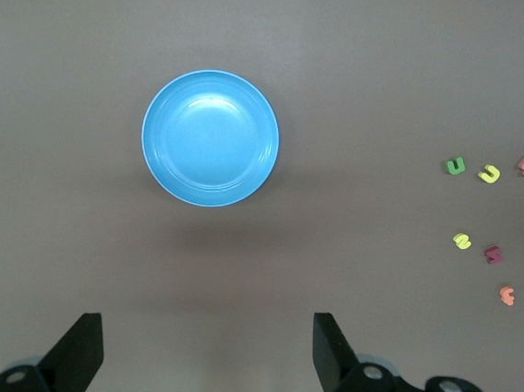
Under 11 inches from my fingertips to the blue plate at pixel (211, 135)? no
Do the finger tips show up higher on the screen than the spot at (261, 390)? yes
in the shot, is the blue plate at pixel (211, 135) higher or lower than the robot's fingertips higher
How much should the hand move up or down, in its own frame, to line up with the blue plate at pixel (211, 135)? 4.1 inches up
